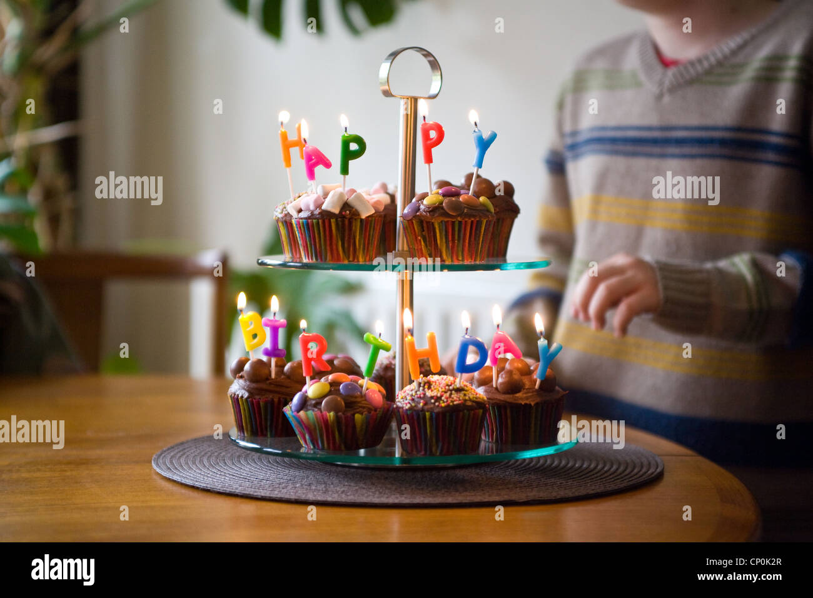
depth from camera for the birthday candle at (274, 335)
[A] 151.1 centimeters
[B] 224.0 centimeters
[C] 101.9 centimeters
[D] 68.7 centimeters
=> [C]
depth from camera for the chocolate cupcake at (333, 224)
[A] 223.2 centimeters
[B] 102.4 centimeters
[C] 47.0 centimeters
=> [B]
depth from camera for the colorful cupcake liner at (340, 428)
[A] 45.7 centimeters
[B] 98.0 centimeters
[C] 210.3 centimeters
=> [B]
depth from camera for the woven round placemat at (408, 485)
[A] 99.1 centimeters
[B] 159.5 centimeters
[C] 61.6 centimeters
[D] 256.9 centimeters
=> [A]
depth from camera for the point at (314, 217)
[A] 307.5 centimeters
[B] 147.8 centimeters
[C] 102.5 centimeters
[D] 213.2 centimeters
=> [C]
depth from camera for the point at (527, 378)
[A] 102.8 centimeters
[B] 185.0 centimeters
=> [A]
